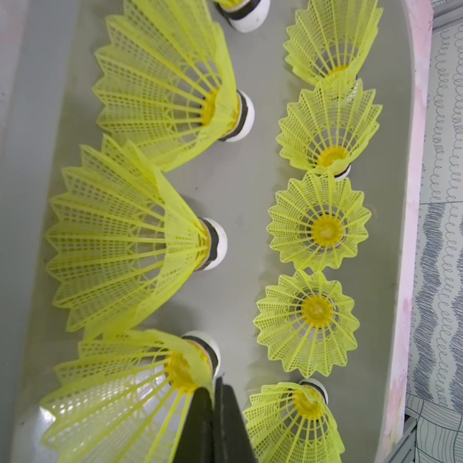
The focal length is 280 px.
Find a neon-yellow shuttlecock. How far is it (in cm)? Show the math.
Pixel: (334, 32)
Opposite edges: (285, 42), (372, 42)
Size in pixels = 372 - 285 = 87 px
Physical size ≈ 5.8 cm
Distance from the camera = focal length × physical size / size in pixels = 280 × 5.8 / 87 = 18.7 cm
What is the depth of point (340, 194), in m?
0.196
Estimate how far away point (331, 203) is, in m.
0.212
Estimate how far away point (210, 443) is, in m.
0.072
